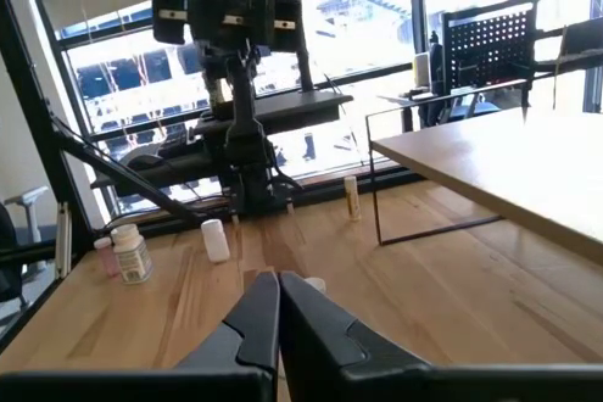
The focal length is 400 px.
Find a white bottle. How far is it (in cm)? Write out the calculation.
Location: (134, 262)
Opposite edges: (123, 226), (140, 282)
Size in the image = √((140 − 123)² + (282 − 226)²) = 59 px
Real size ≈ 8.8 cm
Depth = focal length × real size ÷ size in the image = 400 × 8.8 ÷ 59 = 59.7 cm
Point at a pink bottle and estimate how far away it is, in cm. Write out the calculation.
Location: (105, 250)
Opposite edges: (101, 239), (112, 275)
Size in the image = √((112 − 101)² + (275 − 239)²) = 38 px
Real size ≈ 6.3 cm
Depth = focal length × real size ÷ size in the image = 400 × 6.3 ÷ 38 = 66.3 cm
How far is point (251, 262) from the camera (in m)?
0.581
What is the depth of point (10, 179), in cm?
279.3
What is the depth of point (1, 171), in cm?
277.5
